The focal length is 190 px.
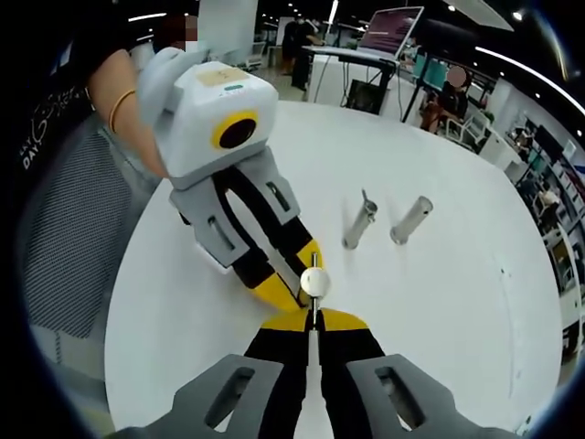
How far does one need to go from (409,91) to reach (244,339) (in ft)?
6.899

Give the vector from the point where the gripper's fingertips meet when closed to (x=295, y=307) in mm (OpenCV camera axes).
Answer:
(-11, -1, 5)

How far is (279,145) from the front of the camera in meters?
0.305

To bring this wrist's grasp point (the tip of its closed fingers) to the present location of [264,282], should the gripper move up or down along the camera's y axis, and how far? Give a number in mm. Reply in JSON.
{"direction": "up", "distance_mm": 23}

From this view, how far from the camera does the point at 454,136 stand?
5.430ft

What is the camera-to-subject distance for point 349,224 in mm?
223

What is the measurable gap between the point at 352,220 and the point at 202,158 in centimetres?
18.0

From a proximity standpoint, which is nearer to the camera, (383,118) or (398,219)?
(398,219)

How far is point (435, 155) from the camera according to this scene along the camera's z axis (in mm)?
388

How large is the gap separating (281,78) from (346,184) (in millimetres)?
4048

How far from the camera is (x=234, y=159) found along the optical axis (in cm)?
11.9

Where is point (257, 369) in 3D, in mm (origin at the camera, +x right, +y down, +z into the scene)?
(-16, 48, 49)

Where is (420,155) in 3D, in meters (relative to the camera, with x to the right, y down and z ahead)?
(0.260, -0.152, 0.362)

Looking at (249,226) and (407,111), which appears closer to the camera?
(249,226)

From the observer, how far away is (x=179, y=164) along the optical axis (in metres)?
0.081

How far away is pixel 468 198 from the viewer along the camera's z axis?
0.992 feet

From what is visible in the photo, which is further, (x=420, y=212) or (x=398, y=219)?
(x=398, y=219)

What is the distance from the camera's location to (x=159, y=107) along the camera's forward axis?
62 millimetres

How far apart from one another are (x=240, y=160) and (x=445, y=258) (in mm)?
266

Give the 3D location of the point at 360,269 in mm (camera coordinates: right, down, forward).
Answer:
(58, 48, 191)

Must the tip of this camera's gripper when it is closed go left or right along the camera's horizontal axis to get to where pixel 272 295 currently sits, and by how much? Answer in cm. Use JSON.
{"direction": "left", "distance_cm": 2.6}

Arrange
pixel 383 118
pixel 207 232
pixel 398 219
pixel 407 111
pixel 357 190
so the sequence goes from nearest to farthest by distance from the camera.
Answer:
pixel 207 232 < pixel 398 219 < pixel 357 190 < pixel 383 118 < pixel 407 111

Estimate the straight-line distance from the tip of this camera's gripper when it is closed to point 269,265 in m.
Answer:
0.043

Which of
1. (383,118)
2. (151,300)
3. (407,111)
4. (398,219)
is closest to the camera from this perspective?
(151,300)

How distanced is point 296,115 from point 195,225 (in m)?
0.375

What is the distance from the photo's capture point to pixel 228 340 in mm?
135

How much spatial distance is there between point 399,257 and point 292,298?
5.53 inches
